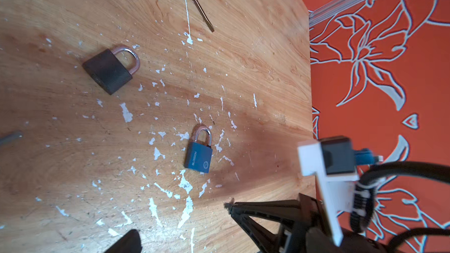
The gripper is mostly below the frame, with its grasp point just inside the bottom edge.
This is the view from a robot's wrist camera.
the dark padlock located at (107,70) forward distance from tips along the gripper's axis ... 11 cm.
Hand cam up/down from the gripper's centerline for the dark padlock located at (107,70) ... Up.
